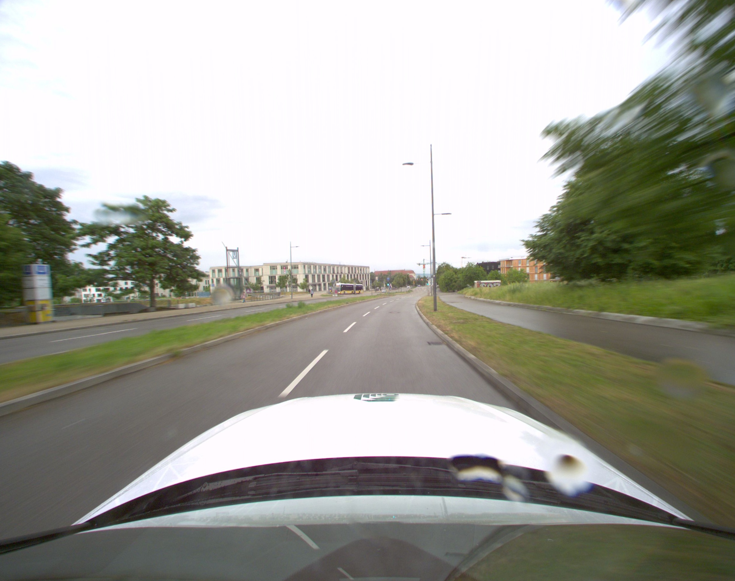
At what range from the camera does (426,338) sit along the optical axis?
8.74 metres

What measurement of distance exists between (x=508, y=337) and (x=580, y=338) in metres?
1.67

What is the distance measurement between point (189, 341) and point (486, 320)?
10.3 metres

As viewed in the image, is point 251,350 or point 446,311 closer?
point 251,350

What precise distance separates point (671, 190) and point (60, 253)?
42247mm

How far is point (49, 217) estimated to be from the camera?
27.7 metres

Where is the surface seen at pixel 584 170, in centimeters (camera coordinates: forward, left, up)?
(224, -173, 95)

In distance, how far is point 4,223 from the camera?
55.1 feet

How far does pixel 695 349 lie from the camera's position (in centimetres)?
533

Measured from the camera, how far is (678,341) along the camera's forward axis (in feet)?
19.8

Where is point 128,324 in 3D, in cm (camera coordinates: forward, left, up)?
(1495, 1327, -191)

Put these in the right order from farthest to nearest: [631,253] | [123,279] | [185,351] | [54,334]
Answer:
[123,279] > [54,334] > [185,351] > [631,253]

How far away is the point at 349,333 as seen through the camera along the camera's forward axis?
9.78 meters

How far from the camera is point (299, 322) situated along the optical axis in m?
13.3

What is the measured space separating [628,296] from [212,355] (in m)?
14.0

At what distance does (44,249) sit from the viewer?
87.8 feet

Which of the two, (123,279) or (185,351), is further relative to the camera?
(123,279)

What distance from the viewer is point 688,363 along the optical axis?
457cm

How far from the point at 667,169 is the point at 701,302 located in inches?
347

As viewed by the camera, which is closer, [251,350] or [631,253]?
[631,253]

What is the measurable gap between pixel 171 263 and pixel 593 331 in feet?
104

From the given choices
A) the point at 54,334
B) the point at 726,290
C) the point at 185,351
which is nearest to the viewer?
the point at 185,351

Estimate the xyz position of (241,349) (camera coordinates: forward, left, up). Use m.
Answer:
(7.34, 3.51, -1.58)
